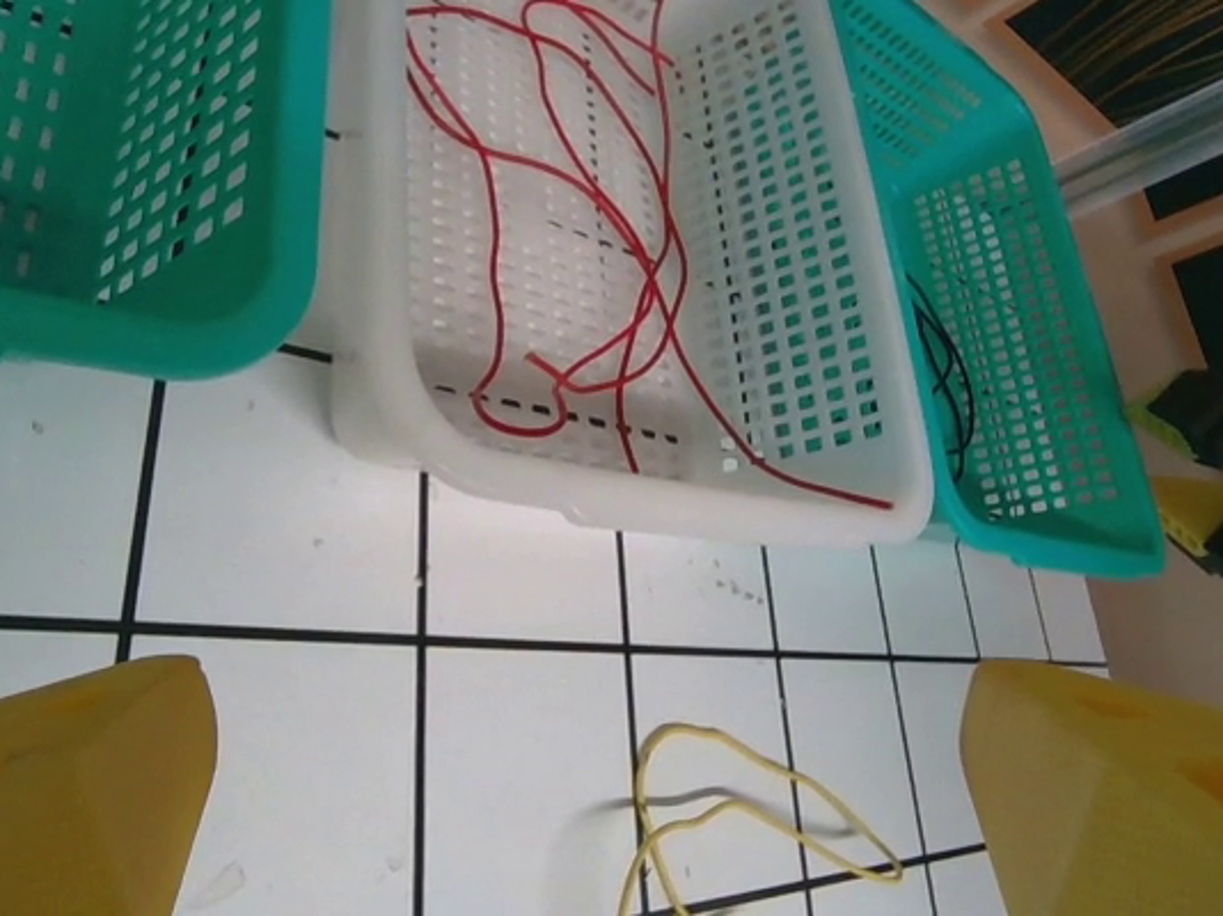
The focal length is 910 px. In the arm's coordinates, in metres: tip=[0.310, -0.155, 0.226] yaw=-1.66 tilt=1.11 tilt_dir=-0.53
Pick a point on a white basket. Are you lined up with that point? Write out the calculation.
White basket: pixel (793, 321)
Going straight down, the gripper lands at: (48, 782)
Error right in the image ≈ 0.252 m
Error up in the image ≈ 0.205 m
Image right, in the arm's axes = (cos(yaw), sin(yaw)) = (cos(-1.66), sin(-1.66)) = (-0.089, -0.996)
Image up, in the arm's axes = (-sin(yaw), cos(yaw)) = (0.996, -0.089)
Move = error right · image right + error up · image up = 0.252 · (-0.089, -0.996) + 0.205 · (0.996, -0.089) = (0.182, -0.269) m
Target = tip + move = (0.310, -0.155) + (0.182, -0.269) = (0.492, -0.424) m
Length of the move = √(0.182² + (-0.269)²) = 0.325 m
Lined up (within 0.02 m)? 0.325 ≥ 0.02, so no
